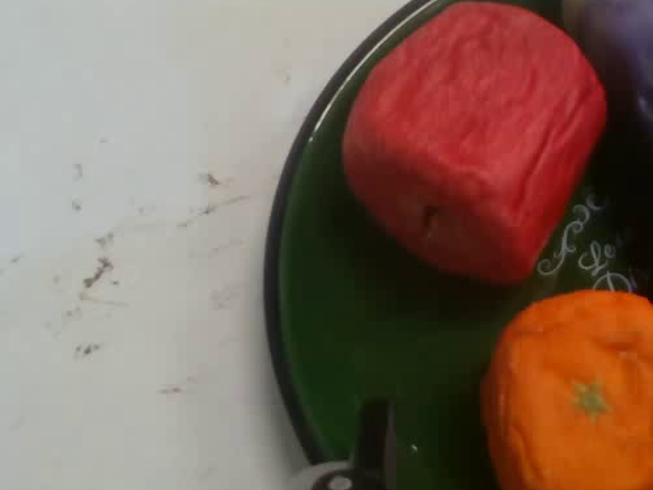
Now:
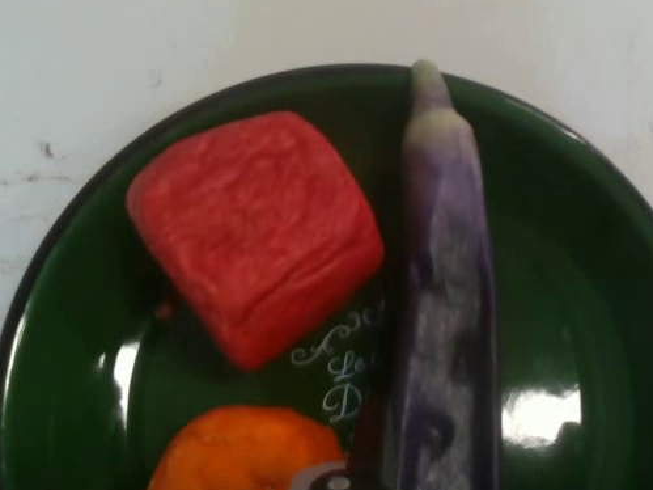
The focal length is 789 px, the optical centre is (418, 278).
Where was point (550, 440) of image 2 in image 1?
out of view
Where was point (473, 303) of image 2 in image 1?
out of view
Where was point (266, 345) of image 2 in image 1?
[543, 227]
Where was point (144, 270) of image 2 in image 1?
[365, 236]
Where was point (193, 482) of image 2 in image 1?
[548, 375]
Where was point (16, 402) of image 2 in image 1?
[312, 395]
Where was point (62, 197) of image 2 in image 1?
[245, 214]
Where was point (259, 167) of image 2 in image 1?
[467, 50]
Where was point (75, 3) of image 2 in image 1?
[178, 38]
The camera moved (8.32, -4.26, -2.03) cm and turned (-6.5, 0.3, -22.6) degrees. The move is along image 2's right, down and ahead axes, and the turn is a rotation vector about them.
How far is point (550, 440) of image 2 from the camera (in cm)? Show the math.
Same point in image 1: out of view, so can't triangulate
Estimated depth ≈ 26.6 cm
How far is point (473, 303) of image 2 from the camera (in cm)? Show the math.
Same point in image 1: out of view, so can't triangulate
Estimated depth ≈ 24.1 cm
